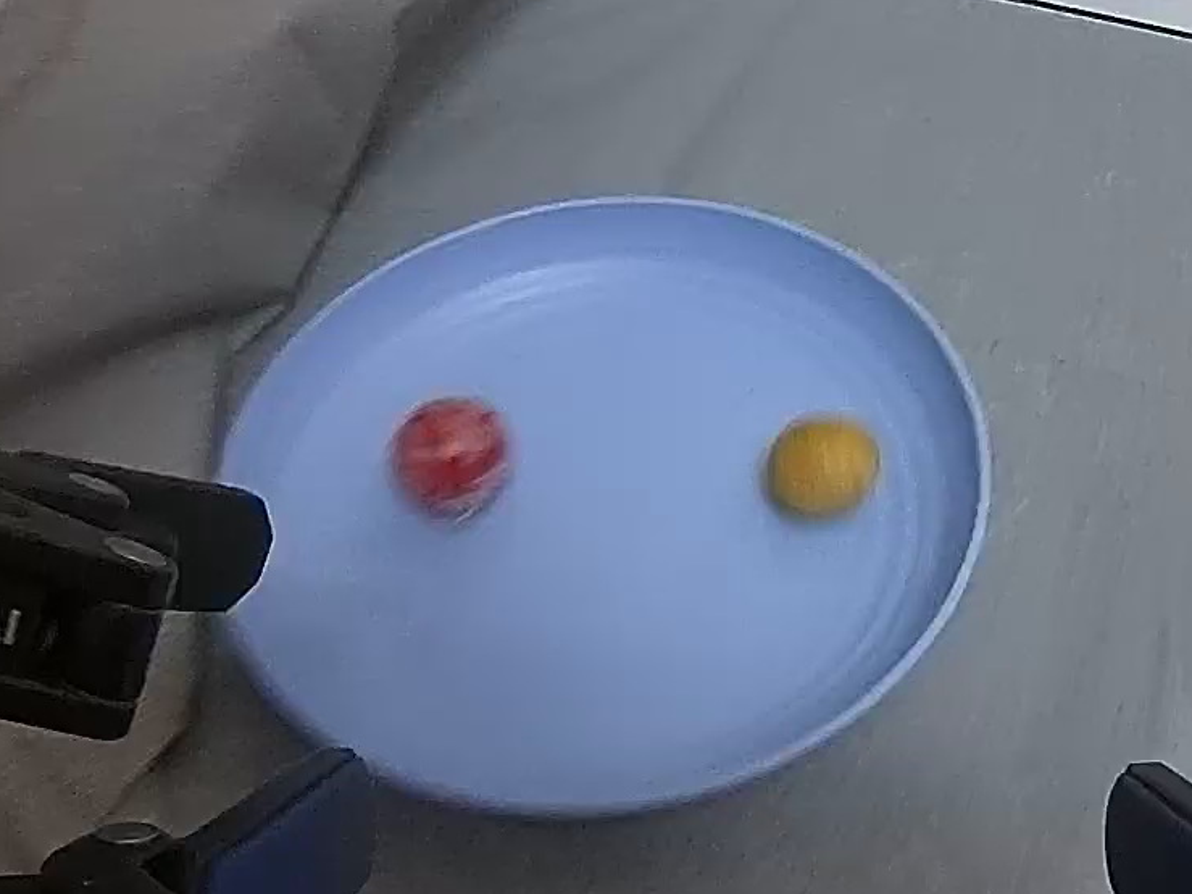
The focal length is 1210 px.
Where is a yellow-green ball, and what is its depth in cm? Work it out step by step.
Location: (820, 472)
Endpoints: (766, 467), (878, 467)
Span in the image = 878 − 766 = 112 px
Real span ≈ 2.8 cm
Depth = focal length × real span / span in the image = 1210 × 2.8 / 112 = 30.2 cm
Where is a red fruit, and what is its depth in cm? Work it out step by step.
Location: (452, 457)
Endpoints: (449, 397), (449, 517)
Span in the image = 517 − 397 = 120 px
Real span ≈ 3.1 cm
Depth = focal length × real span / span in the image = 1210 × 3.1 / 120 = 31.3 cm
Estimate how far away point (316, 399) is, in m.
0.332
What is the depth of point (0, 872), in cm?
22.5
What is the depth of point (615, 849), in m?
0.262
